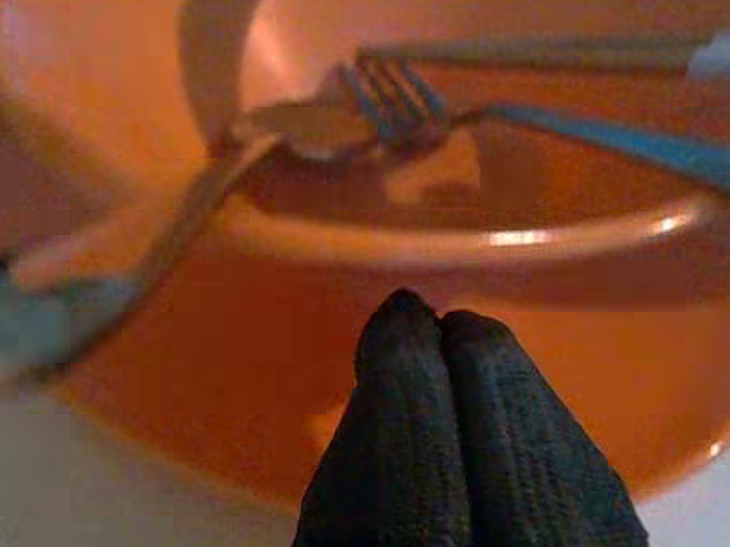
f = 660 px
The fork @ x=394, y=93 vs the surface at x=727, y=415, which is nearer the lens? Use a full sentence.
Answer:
Of the fork @ x=394, y=93 and the surface at x=727, y=415, the camera is closer to the surface at x=727, y=415.
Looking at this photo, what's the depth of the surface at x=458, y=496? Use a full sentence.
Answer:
The surface at x=458, y=496 lies at roughly 6.0 cm from the camera.
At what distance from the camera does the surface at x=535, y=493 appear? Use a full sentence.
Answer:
The surface at x=535, y=493 is at a depth of 6.0 cm.
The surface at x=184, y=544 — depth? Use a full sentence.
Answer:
The surface at x=184, y=544 sits 12.1 cm from the camera.
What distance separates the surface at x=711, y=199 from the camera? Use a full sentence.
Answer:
The z-distance from the camera to the surface at x=711, y=199 is 8.5 cm.
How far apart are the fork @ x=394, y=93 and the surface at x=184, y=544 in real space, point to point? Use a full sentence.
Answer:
The fork @ x=394, y=93 and the surface at x=184, y=544 sit about 12.3 cm from each other.
